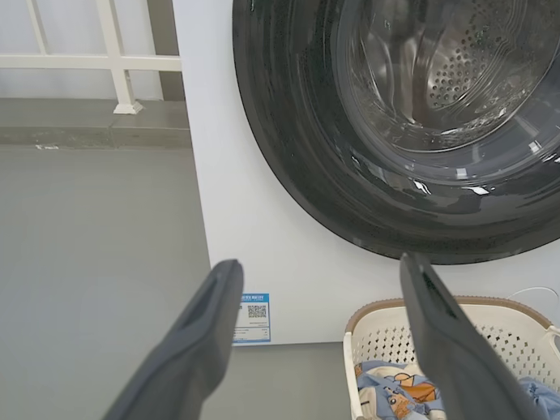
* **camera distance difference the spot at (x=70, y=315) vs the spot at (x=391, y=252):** 24.0 centimeters.
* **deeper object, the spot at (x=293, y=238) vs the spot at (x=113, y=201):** The spot at (x=113, y=201).
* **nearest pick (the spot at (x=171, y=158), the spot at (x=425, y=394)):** The spot at (x=425, y=394).
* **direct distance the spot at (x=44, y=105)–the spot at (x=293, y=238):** 118.4 centimeters.
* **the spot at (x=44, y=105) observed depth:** 133.3 centimeters.
